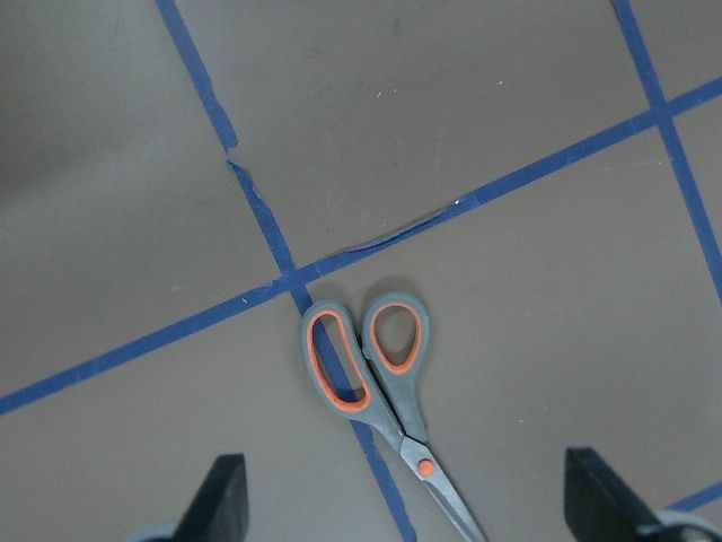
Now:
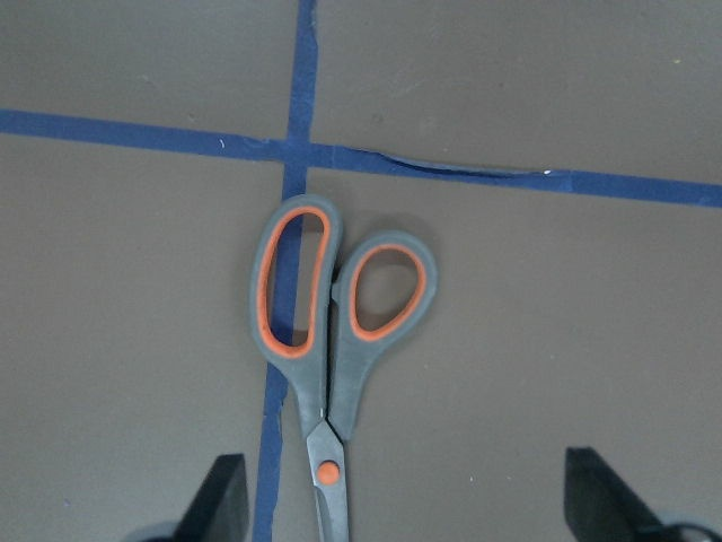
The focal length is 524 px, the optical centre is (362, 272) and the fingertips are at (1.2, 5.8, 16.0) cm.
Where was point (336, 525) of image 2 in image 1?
[450, 497]
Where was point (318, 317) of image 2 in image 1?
[364, 375]
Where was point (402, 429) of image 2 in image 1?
[457, 414]
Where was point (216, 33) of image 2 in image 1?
[203, 236]
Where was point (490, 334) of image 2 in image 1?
[479, 323]
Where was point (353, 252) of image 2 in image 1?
[363, 323]
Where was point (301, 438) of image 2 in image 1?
[397, 455]
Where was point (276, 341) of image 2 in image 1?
[347, 403]
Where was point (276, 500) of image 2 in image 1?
[403, 502]
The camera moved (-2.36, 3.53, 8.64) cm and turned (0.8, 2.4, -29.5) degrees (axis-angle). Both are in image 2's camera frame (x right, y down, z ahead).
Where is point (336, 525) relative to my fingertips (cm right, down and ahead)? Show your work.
Match in image 1: (450, 497)
Lens distortion: small
Without the rotation = (450, 497) rotated by (-0.8, -2.4, 29.5) degrees = (305, 514)
Parallax in x = 305 - 336 = -31 px
Pixels from centre = 305 - 362 = -57 px
Depth = (focal length × move right - pixels from centre × move ahead) / parallax = (524 × (-2.36) - (-57) × 8.64) / (-31) = (-1236.64 - (-492.48)) / (-31) = -744.16 / (-31) = 24.0 cm
Right of the camera = (x - centre x) × depth / focal length = (336 - 362) × 24.0 / 524 = -1.2 cm
Down from the camera = (y - centre y) × depth / focal length = (525 - 272) × 24.0 / 524 = 11.6 cm
From the fingertips = (right, down, depth) - fingertips = (-1.2, 11.6, 24.0) - (1.2, 5.8, 16.0) = (-2.4, 5.8, 8.0) cm
Would closing now pinch that exact spot? no
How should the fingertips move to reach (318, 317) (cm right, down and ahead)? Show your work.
Match in image 1: (364, 375)
Lens distortion: small
Without the rotation = (364, 375) rotated by (-0.8, -2.4, 29.5) degrees = (290, 365)
Parallax in y = 365 - 317 = 48 px
Pixels from centre = 365 - 272 = 93 px
Depth = (focal length × move down - pixels from centre × move ahead) / parallax = (524 × 3.53 - 93 × 8.64) / 48 = (1849.72 - 803.52) / 48 = 1046.2 / 48 = 21.8 cm
Right of the camera = (x - centre x) × depth / focal length = (318 - 362) × 21.8 / 524 = -1.8 cm
Down from the camera = (y - centre y) × depth / focal length = (317 - 272) × 21.8 / 524 = 1.9 cm
From the fingertips = (right, down, depth) - fingertips = (-1.8, 1.9, 21.8) - (1.2, 5.8, 16.0) = (-3.0, -3.9, 5.8) cm
Would closing now pinch that exact spot? no
